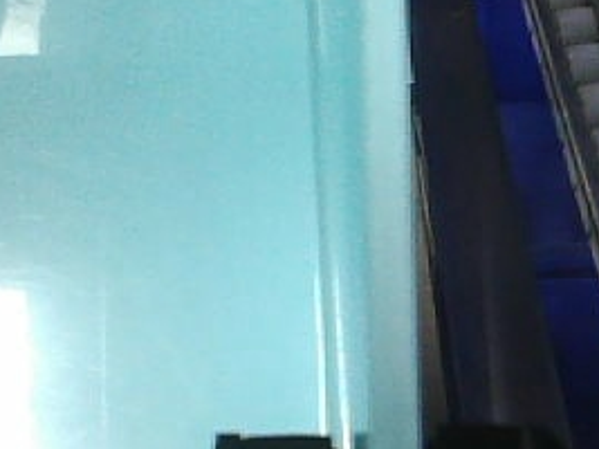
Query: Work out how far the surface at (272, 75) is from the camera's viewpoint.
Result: 0.221 metres
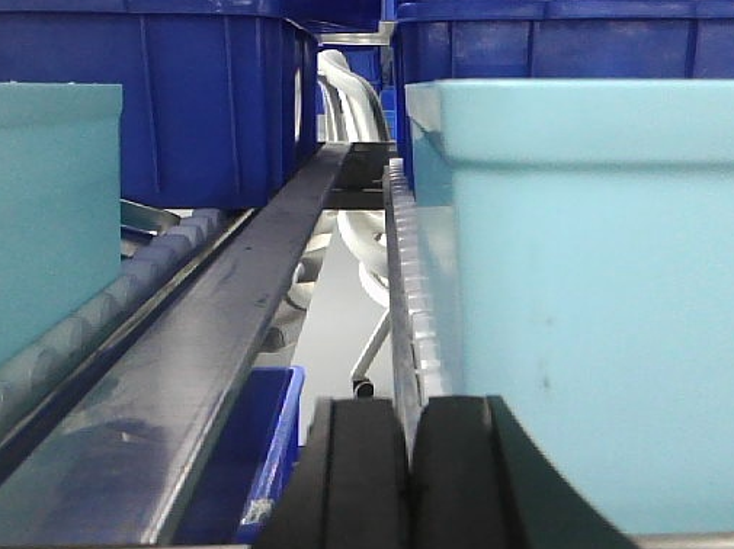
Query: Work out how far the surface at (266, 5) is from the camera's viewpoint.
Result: 0.558 metres
